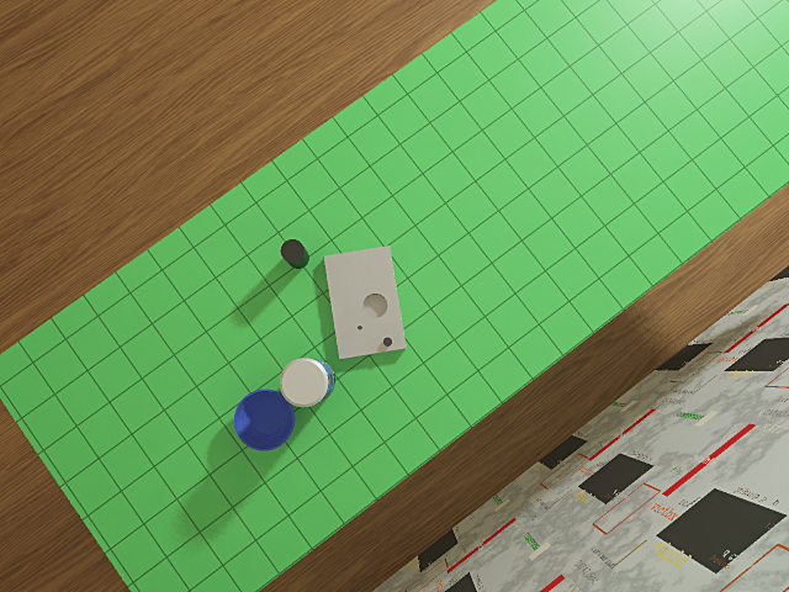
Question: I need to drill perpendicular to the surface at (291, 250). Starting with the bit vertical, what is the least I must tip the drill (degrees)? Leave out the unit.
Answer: 0

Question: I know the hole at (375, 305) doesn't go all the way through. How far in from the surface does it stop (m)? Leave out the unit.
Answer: 0.013

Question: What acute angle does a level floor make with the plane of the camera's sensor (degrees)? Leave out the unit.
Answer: 6

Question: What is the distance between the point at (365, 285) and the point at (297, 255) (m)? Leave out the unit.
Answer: 0.115

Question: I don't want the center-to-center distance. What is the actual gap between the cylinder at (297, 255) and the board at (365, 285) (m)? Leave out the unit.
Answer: 0.024

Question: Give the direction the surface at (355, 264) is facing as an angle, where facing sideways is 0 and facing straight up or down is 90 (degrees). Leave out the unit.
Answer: 90

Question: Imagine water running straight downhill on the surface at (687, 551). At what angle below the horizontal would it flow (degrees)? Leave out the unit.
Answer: 90

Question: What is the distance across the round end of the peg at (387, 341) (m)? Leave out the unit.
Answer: 0.014

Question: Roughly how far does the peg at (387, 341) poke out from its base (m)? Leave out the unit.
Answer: 0.007

